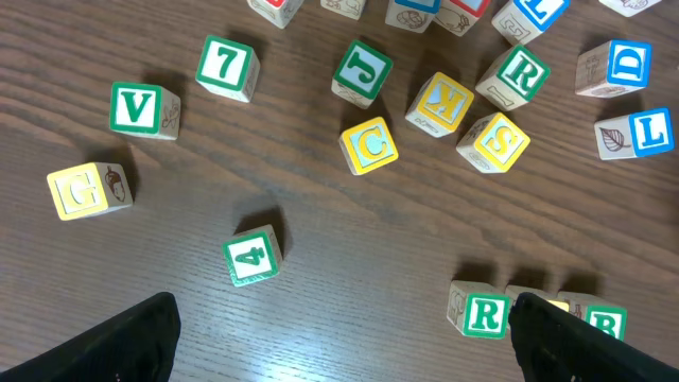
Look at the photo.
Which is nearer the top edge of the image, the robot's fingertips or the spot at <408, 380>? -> The robot's fingertips
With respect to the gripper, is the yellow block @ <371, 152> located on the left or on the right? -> Right
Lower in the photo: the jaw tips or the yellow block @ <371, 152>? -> The jaw tips
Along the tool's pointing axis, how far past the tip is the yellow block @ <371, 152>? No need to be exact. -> 0.14 metres
